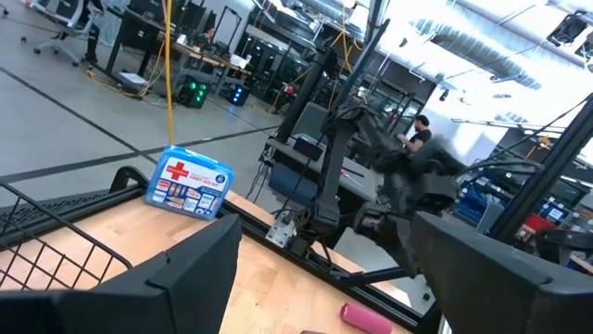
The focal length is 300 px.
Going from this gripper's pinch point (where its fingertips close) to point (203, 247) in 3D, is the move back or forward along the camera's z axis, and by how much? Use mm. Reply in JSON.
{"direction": "back", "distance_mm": 33}

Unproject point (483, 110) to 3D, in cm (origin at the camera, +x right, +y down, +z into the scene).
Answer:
(280.8, -89.9, 453.8)

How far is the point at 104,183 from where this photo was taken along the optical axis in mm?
2074

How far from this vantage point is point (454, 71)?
4.591 metres

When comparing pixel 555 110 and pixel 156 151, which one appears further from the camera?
pixel 555 110

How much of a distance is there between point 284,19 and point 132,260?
5475 mm

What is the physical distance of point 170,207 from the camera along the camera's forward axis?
65.6 cm

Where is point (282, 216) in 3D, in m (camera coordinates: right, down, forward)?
(-0.049, 0.134, 0.860)

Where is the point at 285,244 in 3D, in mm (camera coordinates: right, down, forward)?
(-33, 184, 740)

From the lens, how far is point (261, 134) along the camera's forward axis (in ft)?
17.089

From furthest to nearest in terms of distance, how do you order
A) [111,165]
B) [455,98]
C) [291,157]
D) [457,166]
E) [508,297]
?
[455,98] → [111,165] → [291,157] → [457,166] → [508,297]

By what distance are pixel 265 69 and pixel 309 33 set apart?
0.970 m

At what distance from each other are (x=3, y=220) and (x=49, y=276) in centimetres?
11.9

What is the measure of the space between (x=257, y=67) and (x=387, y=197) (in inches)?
204.92

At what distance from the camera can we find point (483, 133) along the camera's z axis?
4568 millimetres

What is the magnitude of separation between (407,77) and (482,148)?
5.298 ft

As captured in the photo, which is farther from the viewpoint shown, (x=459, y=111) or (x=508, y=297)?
(x=459, y=111)

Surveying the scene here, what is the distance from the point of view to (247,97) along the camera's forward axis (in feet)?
18.240

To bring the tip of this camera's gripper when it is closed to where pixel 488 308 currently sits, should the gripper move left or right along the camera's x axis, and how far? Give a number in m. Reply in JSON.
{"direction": "right", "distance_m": 0.034}

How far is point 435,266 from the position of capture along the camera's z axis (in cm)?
9.0

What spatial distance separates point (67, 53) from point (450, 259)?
5116 millimetres

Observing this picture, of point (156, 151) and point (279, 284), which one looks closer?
point (279, 284)

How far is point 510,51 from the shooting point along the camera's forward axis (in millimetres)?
3830

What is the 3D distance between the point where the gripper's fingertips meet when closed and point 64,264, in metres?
0.479

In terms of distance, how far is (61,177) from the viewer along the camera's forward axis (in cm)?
190.2

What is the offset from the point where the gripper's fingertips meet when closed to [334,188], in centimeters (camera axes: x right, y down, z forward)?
(7.4, 2.7, 61.8)

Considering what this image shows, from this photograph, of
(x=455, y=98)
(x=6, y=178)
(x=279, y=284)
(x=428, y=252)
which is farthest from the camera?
(x=455, y=98)
